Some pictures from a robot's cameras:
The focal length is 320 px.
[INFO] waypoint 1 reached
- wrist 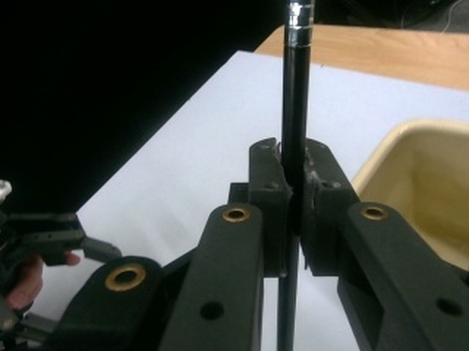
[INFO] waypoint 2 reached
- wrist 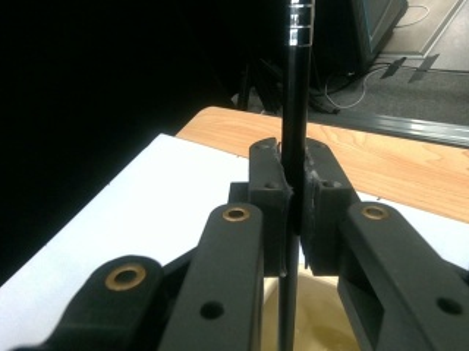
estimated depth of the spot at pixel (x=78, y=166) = 0.756 meters
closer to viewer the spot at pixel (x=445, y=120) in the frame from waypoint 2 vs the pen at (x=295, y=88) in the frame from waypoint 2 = The pen at (x=295, y=88) in the frame from waypoint 2
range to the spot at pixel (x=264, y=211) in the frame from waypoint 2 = 0.082 meters
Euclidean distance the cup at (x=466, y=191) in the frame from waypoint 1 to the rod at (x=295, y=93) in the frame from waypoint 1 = 0.150 meters
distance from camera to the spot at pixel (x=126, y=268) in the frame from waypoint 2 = 0.064 meters
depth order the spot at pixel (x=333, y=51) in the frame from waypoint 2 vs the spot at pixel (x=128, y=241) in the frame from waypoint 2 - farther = The spot at pixel (x=333, y=51) in the frame from waypoint 2
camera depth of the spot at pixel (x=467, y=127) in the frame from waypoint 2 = 1.114 meters
